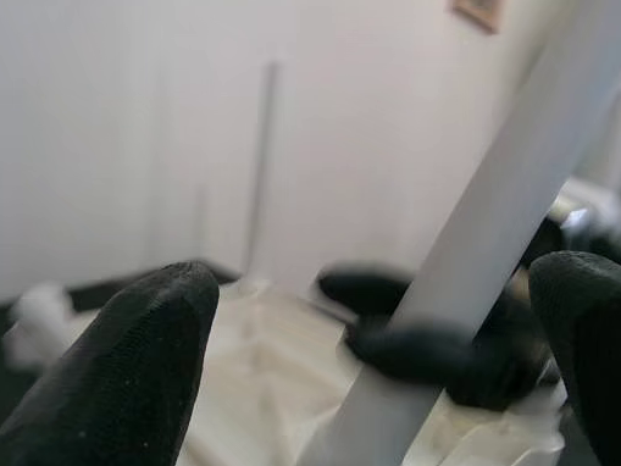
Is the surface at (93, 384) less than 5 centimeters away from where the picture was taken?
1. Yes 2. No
2.
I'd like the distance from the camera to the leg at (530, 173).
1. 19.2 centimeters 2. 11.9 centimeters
1.
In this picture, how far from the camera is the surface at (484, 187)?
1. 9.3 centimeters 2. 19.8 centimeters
2.
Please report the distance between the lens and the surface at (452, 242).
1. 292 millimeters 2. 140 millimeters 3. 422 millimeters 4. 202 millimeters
4.
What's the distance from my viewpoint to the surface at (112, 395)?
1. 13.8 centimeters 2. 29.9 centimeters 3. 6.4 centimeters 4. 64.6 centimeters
3.
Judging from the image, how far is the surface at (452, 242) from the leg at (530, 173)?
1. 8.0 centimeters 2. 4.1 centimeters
2.
